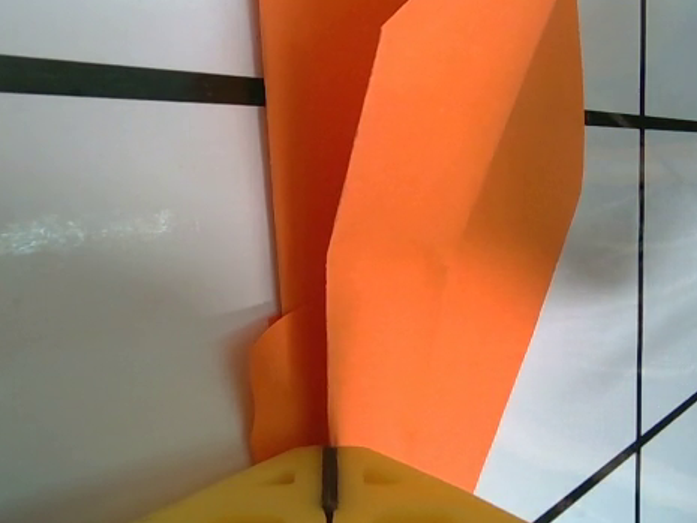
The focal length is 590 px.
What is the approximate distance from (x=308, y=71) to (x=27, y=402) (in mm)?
58

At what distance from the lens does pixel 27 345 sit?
6.5cm

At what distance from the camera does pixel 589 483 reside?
169 millimetres

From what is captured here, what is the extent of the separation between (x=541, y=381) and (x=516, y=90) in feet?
0.228

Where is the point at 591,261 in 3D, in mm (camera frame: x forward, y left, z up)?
(162, -65, 0)

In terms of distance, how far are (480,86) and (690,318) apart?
154mm

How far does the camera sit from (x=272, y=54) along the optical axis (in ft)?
0.278

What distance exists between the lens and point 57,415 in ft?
0.223

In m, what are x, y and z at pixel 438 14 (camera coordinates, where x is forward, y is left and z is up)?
(0.105, -0.016, 0.044)

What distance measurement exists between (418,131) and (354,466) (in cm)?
5.7

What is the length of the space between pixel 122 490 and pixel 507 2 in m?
0.112

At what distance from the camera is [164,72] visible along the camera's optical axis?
75 mm

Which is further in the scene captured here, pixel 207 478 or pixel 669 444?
pixel 669 444

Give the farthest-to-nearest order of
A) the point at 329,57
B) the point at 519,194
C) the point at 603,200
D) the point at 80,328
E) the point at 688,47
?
the point at 688,47 → the point at 603,200 → the point at 519,194 → the point at 329,57 → the point at 80,328

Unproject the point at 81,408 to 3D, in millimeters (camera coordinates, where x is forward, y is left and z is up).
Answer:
(70, 32, -18)

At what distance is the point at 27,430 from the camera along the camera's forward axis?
0.066 m

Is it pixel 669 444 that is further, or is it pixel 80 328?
pixel 669 444

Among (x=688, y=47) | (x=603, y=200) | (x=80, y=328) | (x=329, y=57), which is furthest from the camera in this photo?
(x=688, y=47)

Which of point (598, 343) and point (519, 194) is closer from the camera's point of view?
point (519, 194)

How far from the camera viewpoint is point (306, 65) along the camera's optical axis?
8.8 cm

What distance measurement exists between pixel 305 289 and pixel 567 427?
0.333 ft

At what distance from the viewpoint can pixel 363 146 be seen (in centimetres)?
9.5

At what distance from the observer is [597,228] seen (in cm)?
16.2
